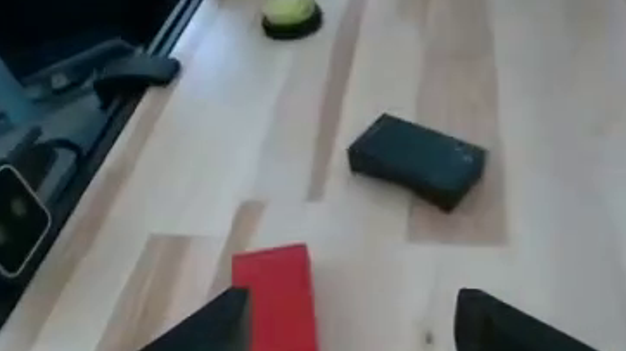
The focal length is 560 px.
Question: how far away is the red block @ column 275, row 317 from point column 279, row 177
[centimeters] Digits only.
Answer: 10.1

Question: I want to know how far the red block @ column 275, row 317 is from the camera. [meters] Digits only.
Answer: 0.222

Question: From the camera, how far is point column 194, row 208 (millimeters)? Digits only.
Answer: 299

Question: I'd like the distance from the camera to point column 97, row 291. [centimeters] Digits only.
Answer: 26.6

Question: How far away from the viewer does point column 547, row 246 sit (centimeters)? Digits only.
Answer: 24.6

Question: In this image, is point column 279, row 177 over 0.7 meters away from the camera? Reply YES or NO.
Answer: NO

